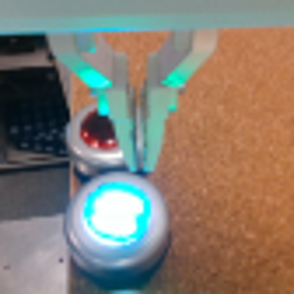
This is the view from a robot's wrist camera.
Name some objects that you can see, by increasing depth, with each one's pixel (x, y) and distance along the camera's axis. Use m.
1. silver dome push light: [117, 225], 0.226 m
2. silver dome push light: [92, 145], 0.269 m
3. black laptop keyboard: [36, 113], 1.885 m

